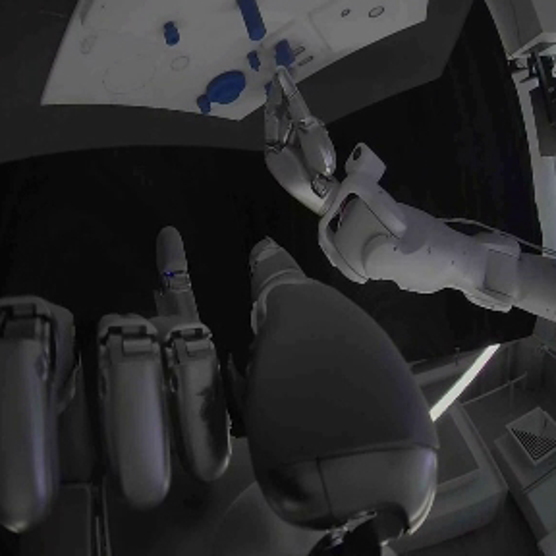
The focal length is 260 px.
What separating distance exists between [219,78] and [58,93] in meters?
0.213

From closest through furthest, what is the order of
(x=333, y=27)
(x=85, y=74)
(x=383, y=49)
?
(x=85, y=74) → (x=333, y=27) → (x=383, y=49)

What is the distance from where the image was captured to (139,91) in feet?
0.877

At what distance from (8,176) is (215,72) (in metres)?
0.753

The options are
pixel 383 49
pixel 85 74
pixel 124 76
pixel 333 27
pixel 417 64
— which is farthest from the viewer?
pixel 417 64

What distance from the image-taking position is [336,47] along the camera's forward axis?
343 millimetres

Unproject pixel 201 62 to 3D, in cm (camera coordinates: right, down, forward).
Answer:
(-8.7, -21.8, 27.3)

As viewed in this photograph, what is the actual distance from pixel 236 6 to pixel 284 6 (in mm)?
66

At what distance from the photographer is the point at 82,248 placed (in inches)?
23.62

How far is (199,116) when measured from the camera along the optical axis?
1.400 ft

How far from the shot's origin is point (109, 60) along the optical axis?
7.52 inches

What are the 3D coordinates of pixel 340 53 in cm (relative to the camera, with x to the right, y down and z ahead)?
(11.4, -29.6, 36.9)

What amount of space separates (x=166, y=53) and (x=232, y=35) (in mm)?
75

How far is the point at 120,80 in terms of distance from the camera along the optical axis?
0.746ft

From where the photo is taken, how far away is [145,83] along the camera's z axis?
0.260 metres

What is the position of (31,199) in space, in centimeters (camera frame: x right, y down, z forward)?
(-72.8, -20.3, 53.4)

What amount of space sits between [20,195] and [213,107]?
0.675 meters

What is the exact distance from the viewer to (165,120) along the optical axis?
0.380 meters

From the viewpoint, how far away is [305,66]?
376 mm

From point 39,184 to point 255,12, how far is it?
0.767m

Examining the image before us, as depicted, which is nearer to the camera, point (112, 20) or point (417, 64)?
point (112, 20)

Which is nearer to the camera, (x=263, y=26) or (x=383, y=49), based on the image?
(x=263, y=26)

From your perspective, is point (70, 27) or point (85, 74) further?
point (85, 74)
